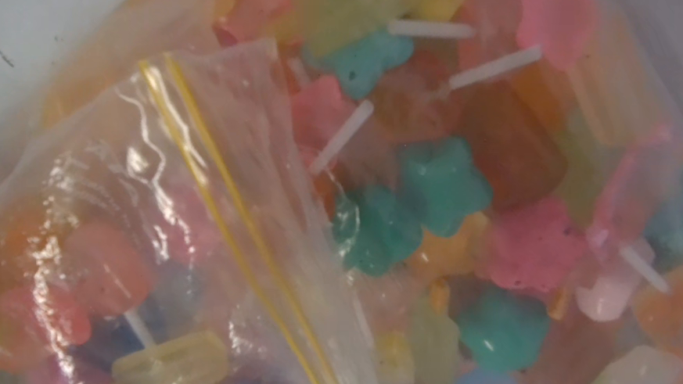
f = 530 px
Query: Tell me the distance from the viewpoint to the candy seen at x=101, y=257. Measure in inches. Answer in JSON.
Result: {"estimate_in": 5.0}
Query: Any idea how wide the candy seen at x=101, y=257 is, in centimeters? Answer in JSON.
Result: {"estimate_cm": 1.7}
